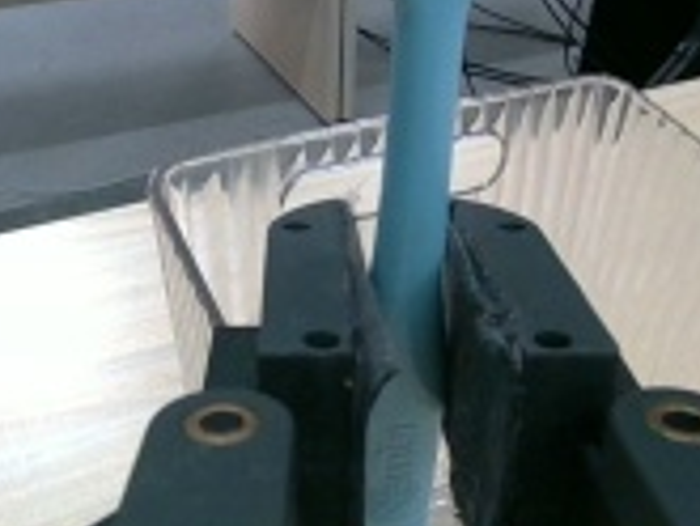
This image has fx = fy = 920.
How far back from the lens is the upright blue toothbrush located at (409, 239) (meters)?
Around 0.092m
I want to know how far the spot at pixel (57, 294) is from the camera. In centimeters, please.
Around 32.1cm
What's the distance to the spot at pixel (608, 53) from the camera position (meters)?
Around 1.477m
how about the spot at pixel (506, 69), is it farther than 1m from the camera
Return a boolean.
True
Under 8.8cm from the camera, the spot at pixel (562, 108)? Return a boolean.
False
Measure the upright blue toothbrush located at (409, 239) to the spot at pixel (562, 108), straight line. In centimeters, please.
Around 12.3cm
